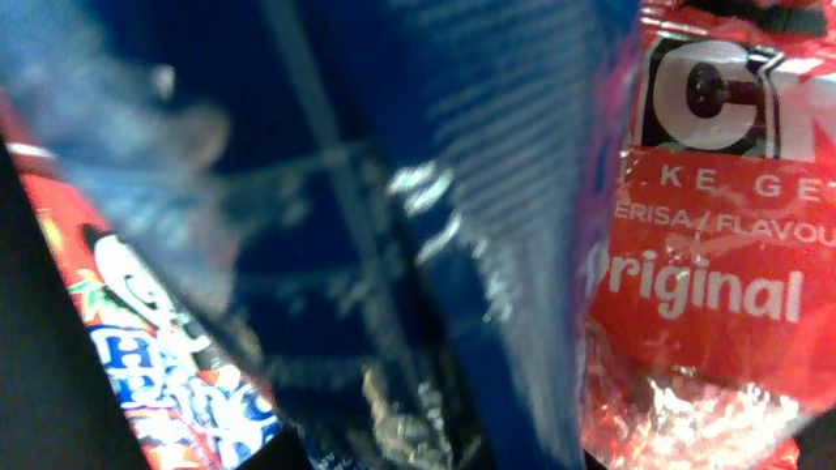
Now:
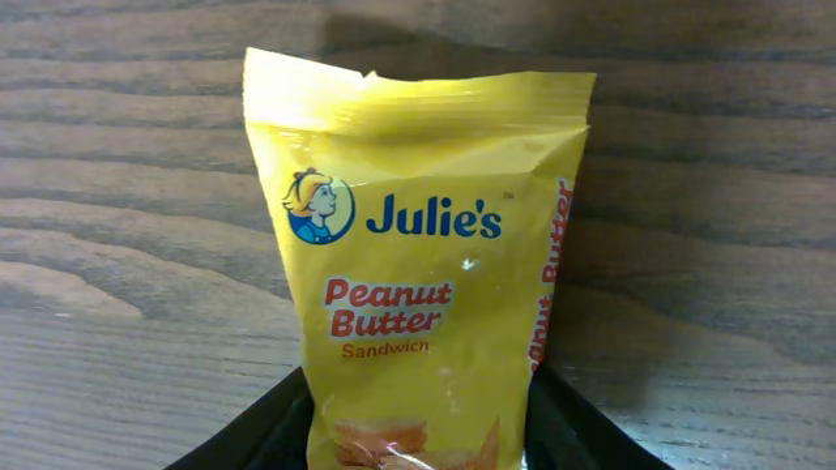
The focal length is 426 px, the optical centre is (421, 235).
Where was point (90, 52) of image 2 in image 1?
out of view
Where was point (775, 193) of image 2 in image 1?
out of view
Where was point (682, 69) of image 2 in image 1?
out of view
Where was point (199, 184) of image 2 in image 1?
out of view
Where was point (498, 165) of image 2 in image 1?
out of view
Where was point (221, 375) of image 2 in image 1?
out of view
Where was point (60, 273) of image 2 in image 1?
out of view
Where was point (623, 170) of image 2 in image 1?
out of view
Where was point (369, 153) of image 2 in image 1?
out of view
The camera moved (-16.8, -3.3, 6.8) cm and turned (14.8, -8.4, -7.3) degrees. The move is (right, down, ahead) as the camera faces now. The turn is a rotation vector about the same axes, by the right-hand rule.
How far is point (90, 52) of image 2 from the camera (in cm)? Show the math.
Match in image 1: out of view, so can't triangulate
Depth ≈ 11.5 cm
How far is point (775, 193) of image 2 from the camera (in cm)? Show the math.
Match in image 1: out of view, so can't triangulate
Depth ≈ 8.2 cm
